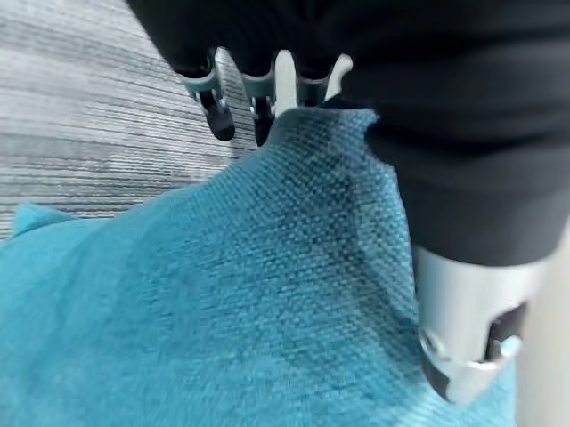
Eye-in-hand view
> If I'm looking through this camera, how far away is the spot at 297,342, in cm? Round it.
9 centimeters
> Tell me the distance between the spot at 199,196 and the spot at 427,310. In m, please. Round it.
0.09 meters
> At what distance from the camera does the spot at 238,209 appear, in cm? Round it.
10 centimeters
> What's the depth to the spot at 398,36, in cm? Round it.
5 centimeters
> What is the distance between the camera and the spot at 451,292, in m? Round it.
0.06 meters
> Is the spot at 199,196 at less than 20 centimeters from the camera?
yep
